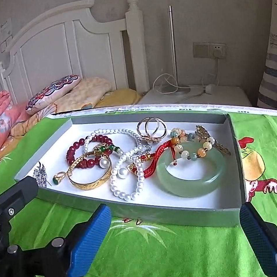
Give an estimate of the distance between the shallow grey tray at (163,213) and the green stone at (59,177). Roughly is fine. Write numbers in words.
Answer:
one hundred sixty-one millimetres
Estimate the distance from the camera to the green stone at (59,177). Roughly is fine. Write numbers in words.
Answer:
two hundred thirty millimetres
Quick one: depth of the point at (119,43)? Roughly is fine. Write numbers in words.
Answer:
nine hundred twenty-three millimetres
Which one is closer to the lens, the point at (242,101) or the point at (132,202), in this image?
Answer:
the point at (132,202)
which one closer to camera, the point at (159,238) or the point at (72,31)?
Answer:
the point at (159,238)
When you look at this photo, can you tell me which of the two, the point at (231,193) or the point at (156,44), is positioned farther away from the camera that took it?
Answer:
the point at (156,44)
